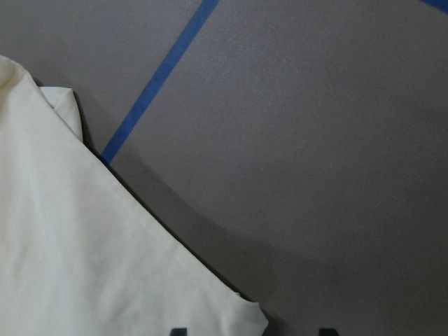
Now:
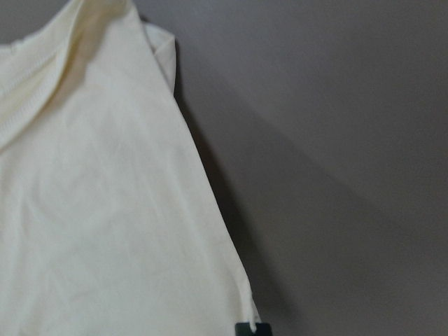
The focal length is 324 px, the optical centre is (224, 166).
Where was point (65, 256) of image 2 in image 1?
out of view
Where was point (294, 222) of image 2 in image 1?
out of view
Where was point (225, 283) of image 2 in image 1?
out of view
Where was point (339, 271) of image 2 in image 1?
out of view
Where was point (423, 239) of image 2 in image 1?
out of view
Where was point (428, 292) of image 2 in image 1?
out of view
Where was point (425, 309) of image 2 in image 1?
out of view
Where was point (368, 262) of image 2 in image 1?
out of view
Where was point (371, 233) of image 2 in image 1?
out of view
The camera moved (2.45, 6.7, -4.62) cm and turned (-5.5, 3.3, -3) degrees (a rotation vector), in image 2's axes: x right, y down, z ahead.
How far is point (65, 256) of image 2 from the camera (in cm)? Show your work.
Same point in image 1: out of view, so can't triangulate
Depth by eye ≈ 25.2 cm
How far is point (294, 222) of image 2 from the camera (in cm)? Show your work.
Same point in image 1: out of view, so can't triangulate
Depth by eye ≈ 21.3 cm
